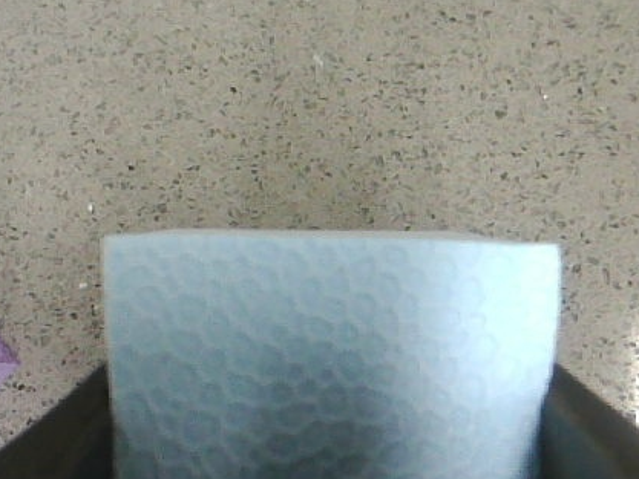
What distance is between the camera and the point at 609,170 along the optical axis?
240 mm

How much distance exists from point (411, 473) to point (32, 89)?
24.1 centimetres

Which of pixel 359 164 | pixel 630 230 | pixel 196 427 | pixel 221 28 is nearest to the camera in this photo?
pixel 196 427

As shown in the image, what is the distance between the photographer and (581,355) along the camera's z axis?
23.0 cm

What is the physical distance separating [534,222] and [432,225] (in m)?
0.03

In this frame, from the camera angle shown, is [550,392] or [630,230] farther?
[630,230]

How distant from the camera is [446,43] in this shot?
259 millimetres

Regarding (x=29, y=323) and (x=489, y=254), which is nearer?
(x=489, y=254)

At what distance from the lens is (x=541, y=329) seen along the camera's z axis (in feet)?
0.33

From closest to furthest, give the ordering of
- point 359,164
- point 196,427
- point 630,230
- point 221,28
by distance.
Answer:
1. point 196,427
2. point 630,230
3. point 359,164
4. point 221,28

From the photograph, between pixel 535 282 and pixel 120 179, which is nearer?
pixel 535 282

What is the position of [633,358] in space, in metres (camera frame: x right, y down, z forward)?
(0.095, 0.036, 0.227)

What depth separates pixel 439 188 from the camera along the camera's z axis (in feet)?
0.82

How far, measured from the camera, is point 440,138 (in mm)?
252

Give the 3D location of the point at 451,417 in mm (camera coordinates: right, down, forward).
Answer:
(16, 22, 94)

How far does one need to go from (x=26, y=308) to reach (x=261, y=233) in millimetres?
194

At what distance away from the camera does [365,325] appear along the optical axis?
0.09m

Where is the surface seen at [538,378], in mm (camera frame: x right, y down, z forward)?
(29, 18, 100)

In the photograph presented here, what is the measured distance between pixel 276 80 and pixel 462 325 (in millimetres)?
189

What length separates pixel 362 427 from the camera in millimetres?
93

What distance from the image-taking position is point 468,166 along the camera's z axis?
0.25 metres

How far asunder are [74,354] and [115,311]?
0.18 meters
